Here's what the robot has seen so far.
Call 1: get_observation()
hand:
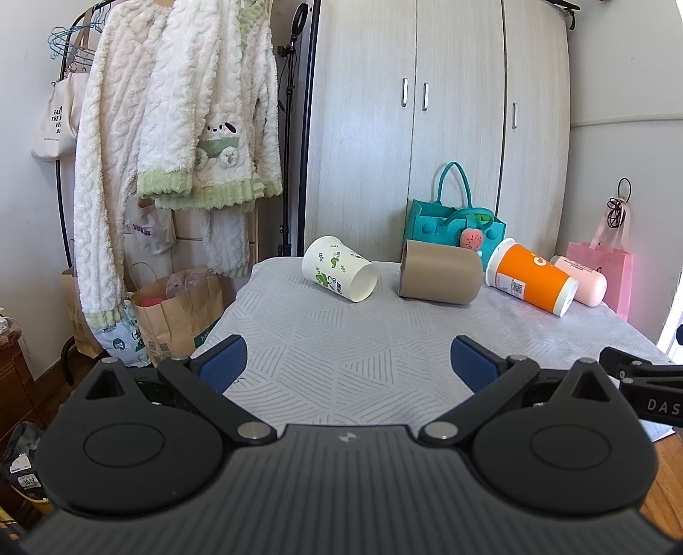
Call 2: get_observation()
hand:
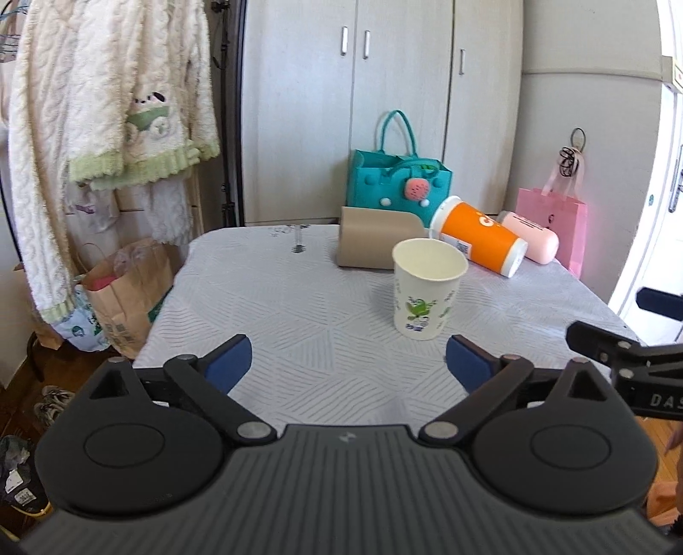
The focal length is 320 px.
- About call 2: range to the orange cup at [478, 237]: 42 cm
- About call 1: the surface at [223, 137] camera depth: 62 cm
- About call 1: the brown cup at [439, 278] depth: 38 cm
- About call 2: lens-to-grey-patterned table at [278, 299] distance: 34 cm
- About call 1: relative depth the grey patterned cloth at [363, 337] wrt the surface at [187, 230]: -81 cm
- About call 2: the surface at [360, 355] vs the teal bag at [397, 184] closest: The surface at [360, 355]
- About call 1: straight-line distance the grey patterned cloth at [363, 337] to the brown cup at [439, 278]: 13 cm
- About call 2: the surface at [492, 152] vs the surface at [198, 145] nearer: The surface at [198, 145]
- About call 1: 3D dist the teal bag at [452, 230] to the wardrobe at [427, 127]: 37 cm
